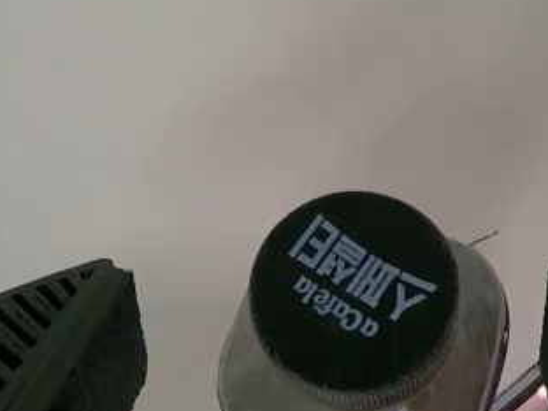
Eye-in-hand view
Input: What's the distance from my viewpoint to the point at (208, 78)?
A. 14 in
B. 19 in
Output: A
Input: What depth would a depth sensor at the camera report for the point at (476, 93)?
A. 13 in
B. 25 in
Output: A
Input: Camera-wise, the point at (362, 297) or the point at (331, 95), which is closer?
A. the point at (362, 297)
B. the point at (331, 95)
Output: A
